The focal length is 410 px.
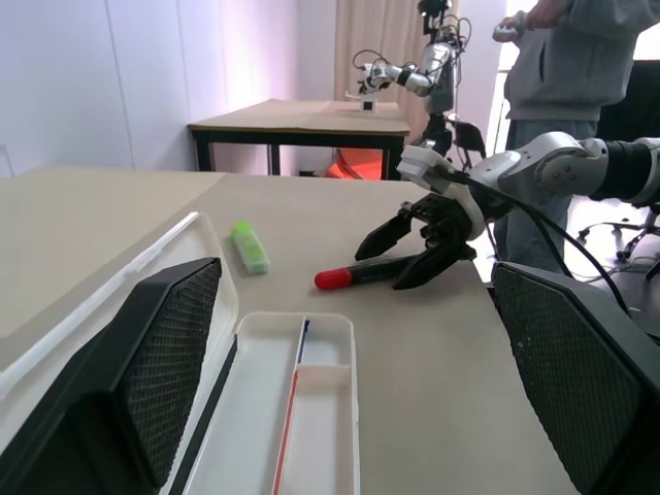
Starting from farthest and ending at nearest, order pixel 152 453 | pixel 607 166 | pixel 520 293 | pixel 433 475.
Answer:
pixel 607 166 → pixel 433 475 → pixel 520 293 → pixel 152 453

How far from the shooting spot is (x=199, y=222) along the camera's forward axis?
0.249m

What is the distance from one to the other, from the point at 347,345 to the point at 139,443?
238 millimetres

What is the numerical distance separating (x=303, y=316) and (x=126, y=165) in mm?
945

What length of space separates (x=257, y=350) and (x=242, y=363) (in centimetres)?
1.8

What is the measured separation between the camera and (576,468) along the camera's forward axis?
0.070m

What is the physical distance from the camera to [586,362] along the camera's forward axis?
6.7 centimetres

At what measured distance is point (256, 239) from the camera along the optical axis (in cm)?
43.9

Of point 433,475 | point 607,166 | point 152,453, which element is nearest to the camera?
point 152,453

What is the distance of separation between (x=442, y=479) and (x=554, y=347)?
0.162 m

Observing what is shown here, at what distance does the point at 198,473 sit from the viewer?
19.6 centimetres

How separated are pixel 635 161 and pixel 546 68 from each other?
82.8cm

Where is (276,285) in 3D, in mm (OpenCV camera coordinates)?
(-50, 33, 388)

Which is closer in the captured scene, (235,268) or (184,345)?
(184,345)

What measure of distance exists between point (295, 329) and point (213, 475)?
13.1cm

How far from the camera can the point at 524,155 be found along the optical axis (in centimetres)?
38.7

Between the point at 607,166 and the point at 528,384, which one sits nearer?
the point at 528,384

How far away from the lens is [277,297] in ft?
1.208

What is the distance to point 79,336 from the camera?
152 millimetres

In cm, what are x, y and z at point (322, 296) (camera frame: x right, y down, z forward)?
(-0.6, 4.2, 37.0)

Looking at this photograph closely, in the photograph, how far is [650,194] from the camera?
1.243ft

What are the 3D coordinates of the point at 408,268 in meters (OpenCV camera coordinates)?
(0.073, 0.017, 0.374)
